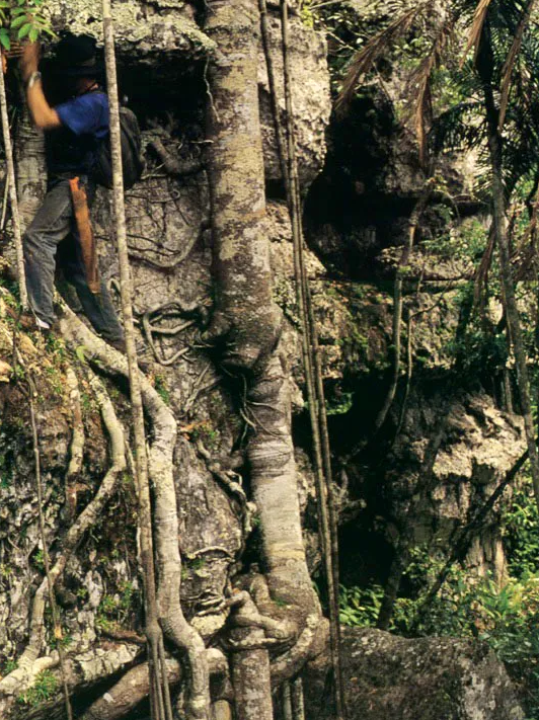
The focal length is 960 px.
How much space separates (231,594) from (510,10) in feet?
15.6

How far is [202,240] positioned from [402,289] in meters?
2.72

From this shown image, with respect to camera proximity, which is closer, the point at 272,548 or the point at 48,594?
the point at 48,594

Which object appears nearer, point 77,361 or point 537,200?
point 77,361

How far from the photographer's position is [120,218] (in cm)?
510

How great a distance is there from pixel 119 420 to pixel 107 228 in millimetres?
1548

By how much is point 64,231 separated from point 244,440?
215 centimetres

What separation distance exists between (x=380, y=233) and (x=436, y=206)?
24.0 inches

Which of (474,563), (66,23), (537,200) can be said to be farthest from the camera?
(474,563)

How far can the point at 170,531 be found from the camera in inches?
248

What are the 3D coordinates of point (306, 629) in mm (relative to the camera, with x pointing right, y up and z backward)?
(273, -1993, -7098)

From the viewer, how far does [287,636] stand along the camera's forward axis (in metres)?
6.87

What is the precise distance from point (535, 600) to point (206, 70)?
6.24m

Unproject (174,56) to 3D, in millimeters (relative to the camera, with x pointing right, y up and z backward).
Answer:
(-690, 2214, -7022)

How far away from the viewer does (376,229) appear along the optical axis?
972cm

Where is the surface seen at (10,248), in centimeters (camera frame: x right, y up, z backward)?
(-172, 74, -638)

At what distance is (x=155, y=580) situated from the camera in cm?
618

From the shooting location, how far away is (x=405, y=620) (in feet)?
30.2

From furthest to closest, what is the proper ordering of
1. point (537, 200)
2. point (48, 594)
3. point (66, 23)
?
point (537, 200) > point (66, 23) > point (48, 594)

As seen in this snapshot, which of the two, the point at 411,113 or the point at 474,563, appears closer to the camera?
the point at 411,113

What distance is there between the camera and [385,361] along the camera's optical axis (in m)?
9.16

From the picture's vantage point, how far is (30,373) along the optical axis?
574 centimetres

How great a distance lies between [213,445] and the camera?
7.23 metres
